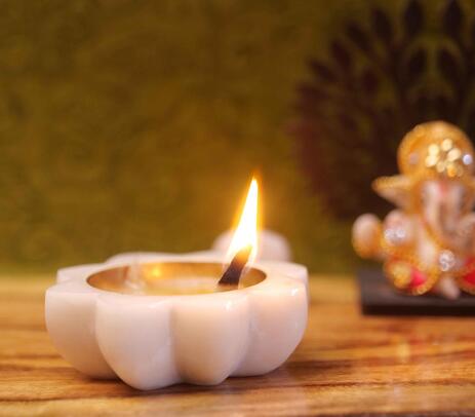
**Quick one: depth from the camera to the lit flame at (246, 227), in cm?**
33.0 cm

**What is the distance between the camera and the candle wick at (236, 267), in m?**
0.321 m

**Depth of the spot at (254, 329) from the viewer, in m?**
0.307 m

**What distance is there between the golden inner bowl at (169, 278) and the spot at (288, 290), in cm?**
6.0 cm

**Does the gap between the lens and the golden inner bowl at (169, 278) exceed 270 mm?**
yes

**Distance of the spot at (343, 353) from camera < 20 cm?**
no

